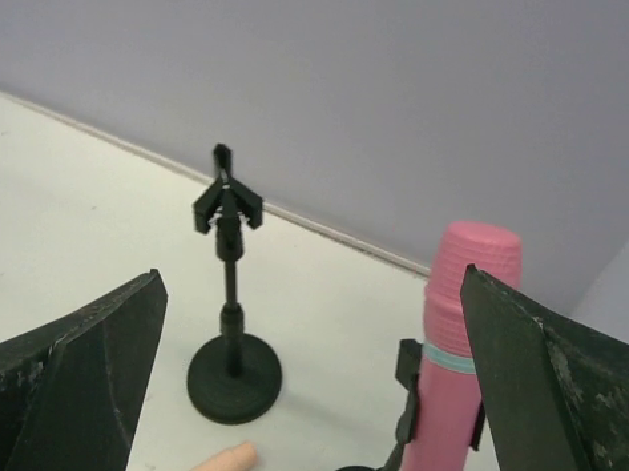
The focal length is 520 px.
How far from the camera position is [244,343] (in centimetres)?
63.8

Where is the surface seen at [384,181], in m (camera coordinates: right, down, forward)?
(0.095, -0.073, 0.698)

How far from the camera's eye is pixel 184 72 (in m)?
0.73

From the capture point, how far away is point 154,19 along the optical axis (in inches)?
26.96

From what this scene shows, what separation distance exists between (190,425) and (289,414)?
10.9 cm

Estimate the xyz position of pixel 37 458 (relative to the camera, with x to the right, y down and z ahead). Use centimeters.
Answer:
(-4.5, 3.6, 8.8)

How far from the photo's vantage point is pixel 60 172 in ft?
2.69

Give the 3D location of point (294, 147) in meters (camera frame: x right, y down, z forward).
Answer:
(-0.027, -0.124, 0.728)

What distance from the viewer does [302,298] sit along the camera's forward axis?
27.86 inches

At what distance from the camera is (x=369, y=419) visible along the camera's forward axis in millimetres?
607

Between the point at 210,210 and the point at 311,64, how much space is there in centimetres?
31.2

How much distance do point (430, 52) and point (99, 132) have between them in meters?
0.59

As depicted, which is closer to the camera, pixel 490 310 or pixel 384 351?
pixel 490 310

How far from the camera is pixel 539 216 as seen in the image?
24.69 inches

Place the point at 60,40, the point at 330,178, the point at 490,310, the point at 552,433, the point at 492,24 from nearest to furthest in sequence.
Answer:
1. the point at 552,433
2. the point at 490,310
3. the point at 492,24
4. the point at 330,178
5. the point at 60,40

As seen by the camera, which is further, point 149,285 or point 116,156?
point 116,156

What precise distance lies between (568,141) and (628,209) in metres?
0.11

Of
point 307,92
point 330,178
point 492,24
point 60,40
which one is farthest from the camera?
point 60,40

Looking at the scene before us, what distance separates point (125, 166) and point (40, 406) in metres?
0.81

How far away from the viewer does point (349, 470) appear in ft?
1.84

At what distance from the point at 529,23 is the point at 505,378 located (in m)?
0.47

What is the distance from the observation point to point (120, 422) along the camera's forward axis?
12.0 centimetres

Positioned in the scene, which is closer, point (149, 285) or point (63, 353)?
point (63, 353)
